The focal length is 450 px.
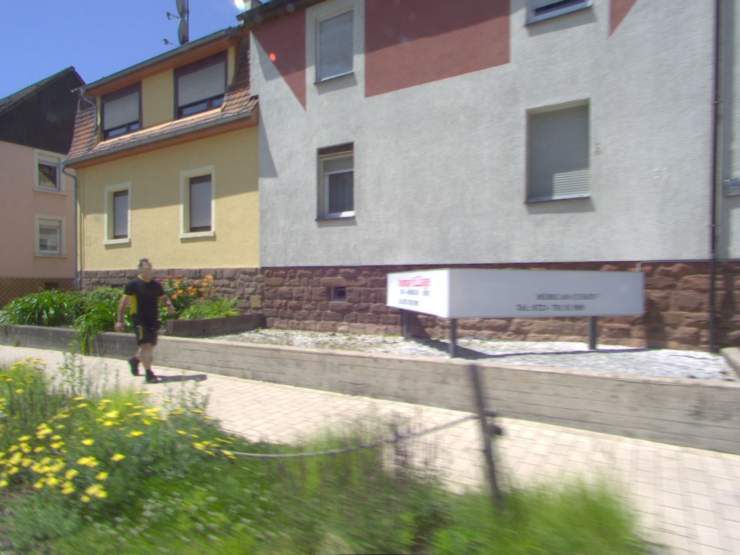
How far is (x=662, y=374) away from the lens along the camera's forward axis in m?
4.88

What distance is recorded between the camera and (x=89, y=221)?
14.5m

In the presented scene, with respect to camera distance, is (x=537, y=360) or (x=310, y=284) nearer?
(x=537, y=360)

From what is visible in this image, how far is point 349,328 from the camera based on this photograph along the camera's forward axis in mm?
9240

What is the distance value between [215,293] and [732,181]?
9.13 meters

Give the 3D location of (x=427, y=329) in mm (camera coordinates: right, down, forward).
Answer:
(1052, 918, 8311)

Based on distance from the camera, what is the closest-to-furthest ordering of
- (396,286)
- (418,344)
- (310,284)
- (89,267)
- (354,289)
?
(418,344) < (396,286) < (354,289) < (310,284) < (89,267)

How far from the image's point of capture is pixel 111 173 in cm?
1393

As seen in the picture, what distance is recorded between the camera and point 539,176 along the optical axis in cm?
749

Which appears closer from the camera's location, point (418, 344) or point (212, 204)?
point (418, 344)

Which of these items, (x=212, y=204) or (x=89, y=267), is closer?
(x=212, y=204)

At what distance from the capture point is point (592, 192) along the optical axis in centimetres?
690

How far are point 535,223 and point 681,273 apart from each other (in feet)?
6.91

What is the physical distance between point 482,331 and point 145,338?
533cm

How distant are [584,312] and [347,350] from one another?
349 cm

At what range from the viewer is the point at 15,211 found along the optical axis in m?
20.2

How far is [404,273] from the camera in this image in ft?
28.1

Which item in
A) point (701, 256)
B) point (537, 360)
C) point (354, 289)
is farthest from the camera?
point (354, 289)

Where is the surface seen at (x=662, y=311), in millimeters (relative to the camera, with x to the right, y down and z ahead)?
(4150, 465, 6392)

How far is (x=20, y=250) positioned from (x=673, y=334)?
24248 mm

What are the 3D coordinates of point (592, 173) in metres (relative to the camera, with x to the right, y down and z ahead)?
(3.40, -1.53, 6.93)

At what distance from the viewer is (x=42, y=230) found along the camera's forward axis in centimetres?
2100

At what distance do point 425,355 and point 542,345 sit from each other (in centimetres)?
200
